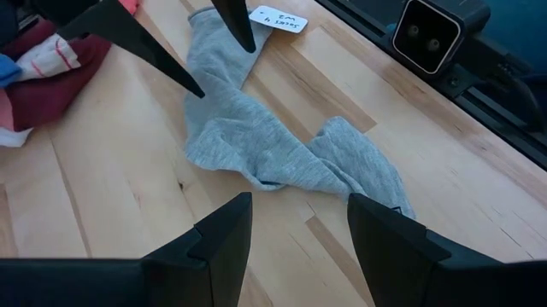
The depth of the paper tag at (x=278, y=20) is 0.253 meters.
The distance of the paper tag at (x=278, y=20) from the point at (x=421, y=48) is about 0.126 meters.
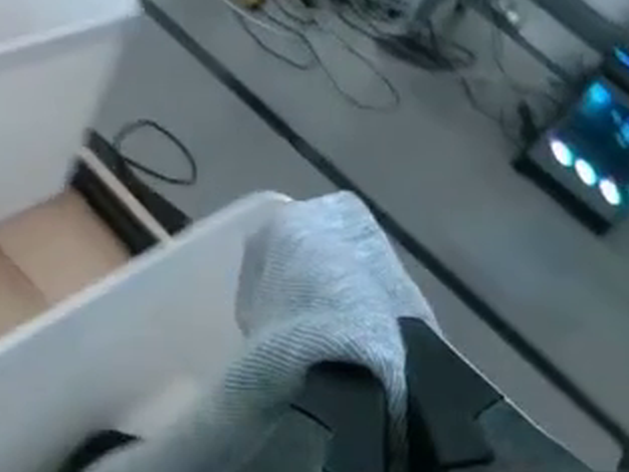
The depth of the bin wall at (x=49, y=380) is 0.355 meters.
The distance of the point at (x=589, y=69) from the bin wall at (x=49, y=380) is about 2.719 meters.
